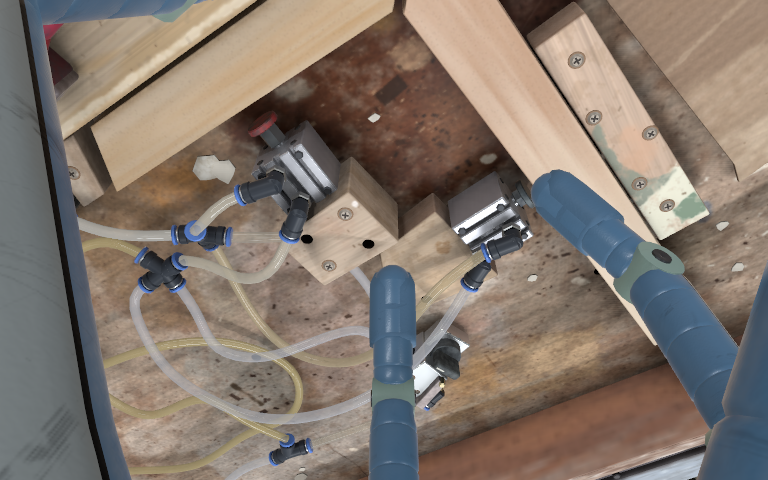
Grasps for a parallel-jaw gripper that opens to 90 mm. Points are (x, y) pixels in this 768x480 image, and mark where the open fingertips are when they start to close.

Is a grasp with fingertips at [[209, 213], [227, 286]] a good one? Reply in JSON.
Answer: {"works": false, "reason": "misses"}

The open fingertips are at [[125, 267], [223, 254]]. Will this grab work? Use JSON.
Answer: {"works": true}

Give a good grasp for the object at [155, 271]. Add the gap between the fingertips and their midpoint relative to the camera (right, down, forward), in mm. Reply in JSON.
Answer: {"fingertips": [[130, 238], [206, 270]], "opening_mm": 65, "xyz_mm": [-177, 12, 502]}

